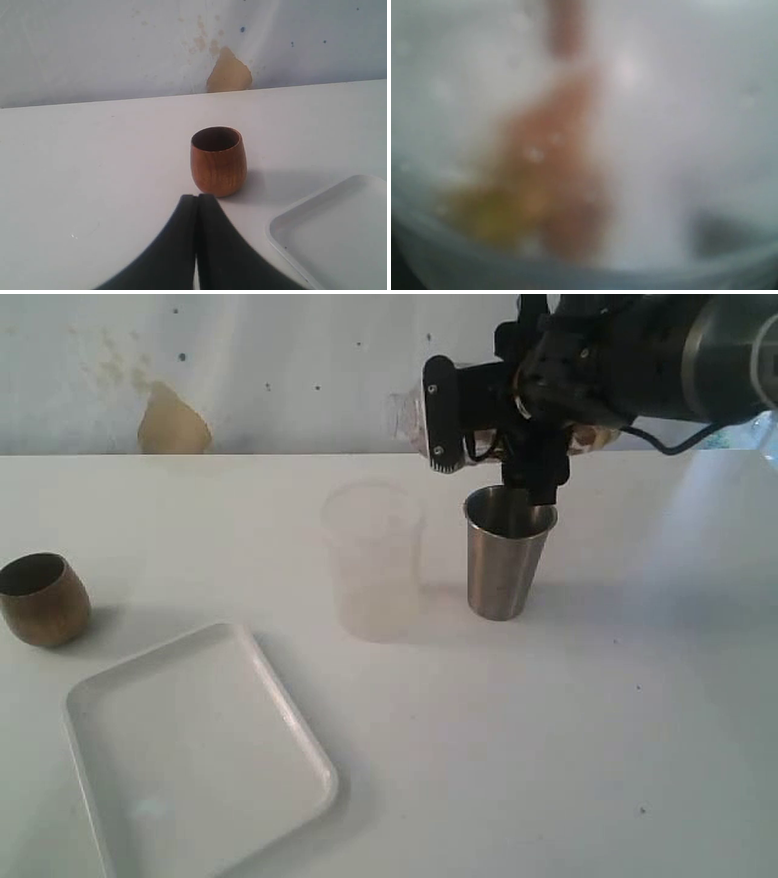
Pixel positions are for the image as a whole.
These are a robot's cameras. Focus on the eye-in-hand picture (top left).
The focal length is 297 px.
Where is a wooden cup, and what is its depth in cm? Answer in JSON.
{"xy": [219, 160], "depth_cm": 35.9}
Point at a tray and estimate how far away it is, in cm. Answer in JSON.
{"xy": [338, 233], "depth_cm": 32.2}
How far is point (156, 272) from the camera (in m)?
0.065
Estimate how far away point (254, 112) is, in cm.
60.5
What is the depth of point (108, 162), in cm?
51.0
